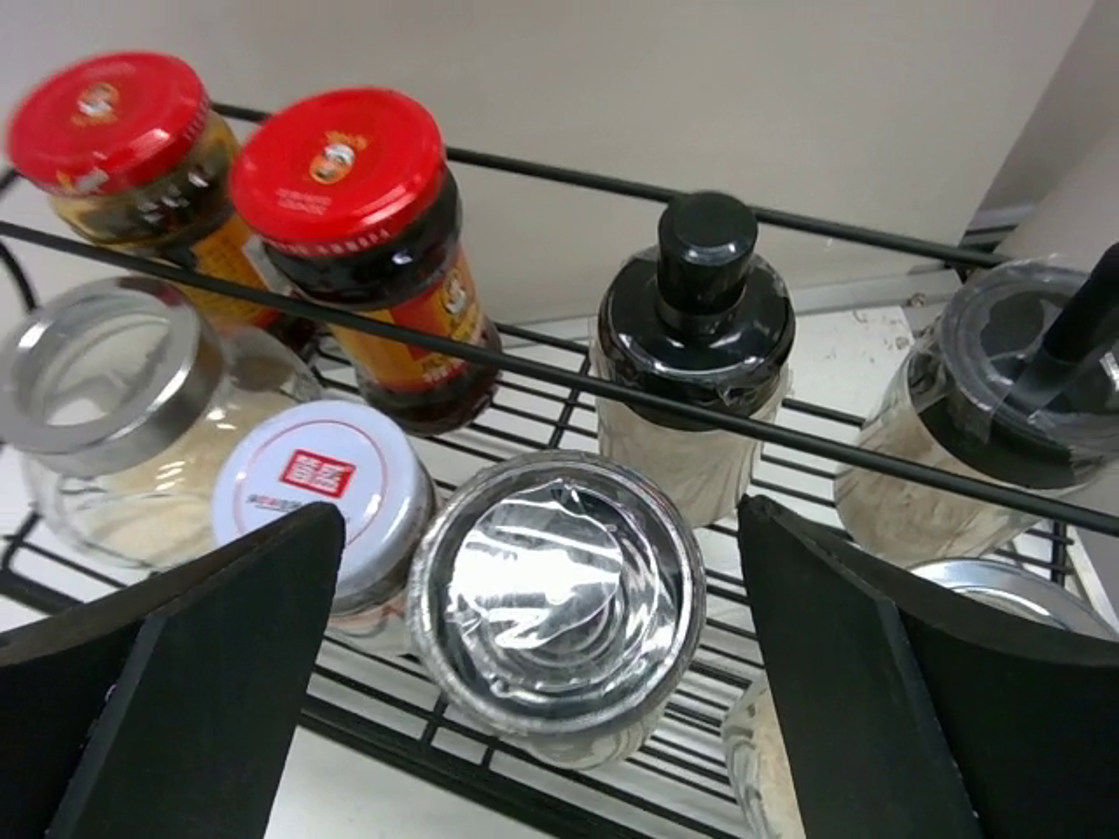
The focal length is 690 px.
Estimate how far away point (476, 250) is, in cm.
46.8
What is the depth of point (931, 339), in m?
0.197
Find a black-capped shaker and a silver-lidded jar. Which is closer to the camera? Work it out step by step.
Black-capped shaker: at (696, 341), depth: about 19.3 cm
Silver-lidded jar: at (556, 605), depth: about 16.0 cm
Comparison: 16.0 < 19.3
Closer: silver-lidded jar
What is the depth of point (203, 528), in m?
0.265
